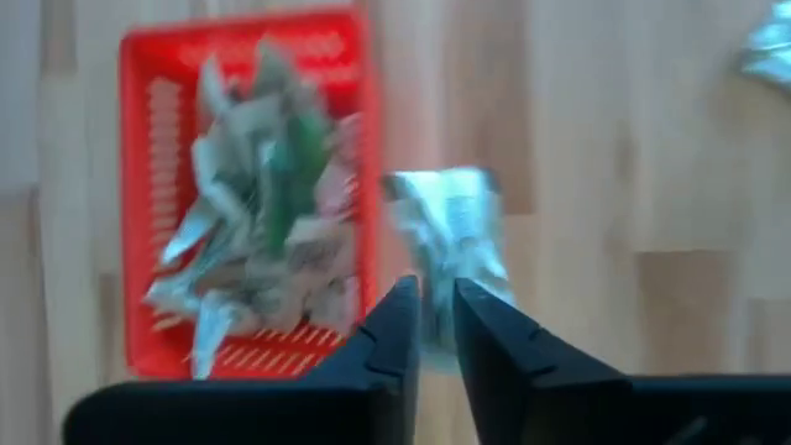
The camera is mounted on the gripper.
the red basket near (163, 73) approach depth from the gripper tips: 0.12 meters
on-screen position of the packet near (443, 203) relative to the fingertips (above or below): above
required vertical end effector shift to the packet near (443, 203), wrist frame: 0.02 meters up
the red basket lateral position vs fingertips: 0.13 meters left
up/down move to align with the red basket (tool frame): 0.06 meters up
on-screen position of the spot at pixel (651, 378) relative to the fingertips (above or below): below
